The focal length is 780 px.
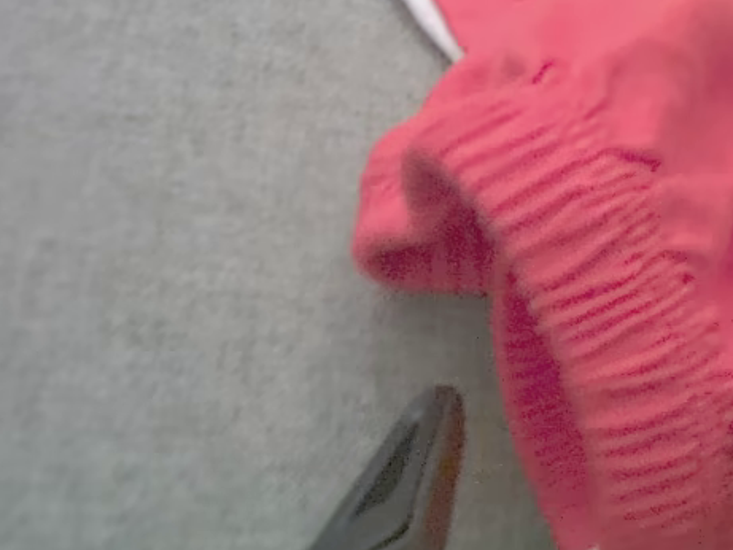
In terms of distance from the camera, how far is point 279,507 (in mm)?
124

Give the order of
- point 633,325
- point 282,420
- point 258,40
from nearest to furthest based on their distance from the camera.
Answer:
point 633,325
point 282,420
point 258,40

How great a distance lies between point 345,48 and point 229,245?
63 mm

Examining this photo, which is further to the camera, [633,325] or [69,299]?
[69,299]

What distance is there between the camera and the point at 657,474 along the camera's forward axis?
9.3 cm

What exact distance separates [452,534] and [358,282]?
49 millimetres

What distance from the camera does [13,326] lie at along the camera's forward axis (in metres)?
0.135

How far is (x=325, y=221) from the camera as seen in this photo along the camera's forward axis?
15.6 cm

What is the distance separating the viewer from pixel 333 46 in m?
0.188

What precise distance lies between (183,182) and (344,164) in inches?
1.15

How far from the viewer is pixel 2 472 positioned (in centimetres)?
12.3

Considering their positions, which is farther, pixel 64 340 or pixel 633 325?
pixel 64 340

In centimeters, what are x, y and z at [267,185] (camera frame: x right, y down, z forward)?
(-1.7, -1.6, 15.9)

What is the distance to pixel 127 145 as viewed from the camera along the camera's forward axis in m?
0.160

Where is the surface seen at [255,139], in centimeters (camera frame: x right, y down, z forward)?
(-2.0, -2.6, 16.6)

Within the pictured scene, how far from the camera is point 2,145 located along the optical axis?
6.12 inches

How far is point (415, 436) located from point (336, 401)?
40mm

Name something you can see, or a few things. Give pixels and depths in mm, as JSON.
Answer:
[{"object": "gathered waistband", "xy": [595, 315], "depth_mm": 95}]
